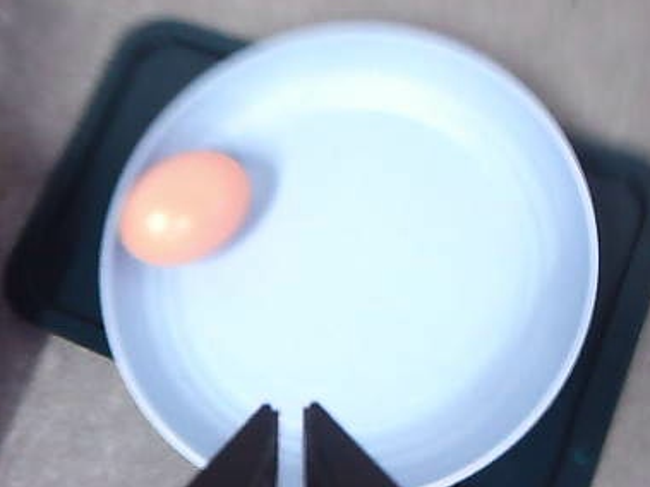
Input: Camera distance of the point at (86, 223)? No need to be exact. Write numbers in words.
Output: thirty-six centimetres
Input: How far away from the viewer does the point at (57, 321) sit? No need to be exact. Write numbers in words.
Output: thirty-five centimetres
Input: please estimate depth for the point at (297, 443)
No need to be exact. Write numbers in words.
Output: eleven centimetres
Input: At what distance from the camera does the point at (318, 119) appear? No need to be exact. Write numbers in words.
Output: thirty-five centimetres
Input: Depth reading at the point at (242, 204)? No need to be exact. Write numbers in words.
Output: thirty-two centimetres
